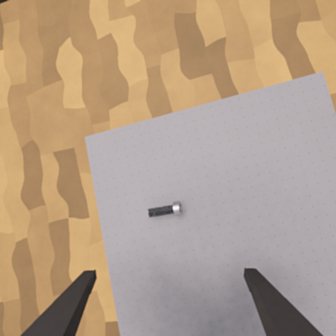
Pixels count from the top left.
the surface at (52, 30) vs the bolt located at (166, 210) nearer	The bolt located at (166, 210)
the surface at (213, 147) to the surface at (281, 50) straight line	12 cm
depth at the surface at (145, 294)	25 cm
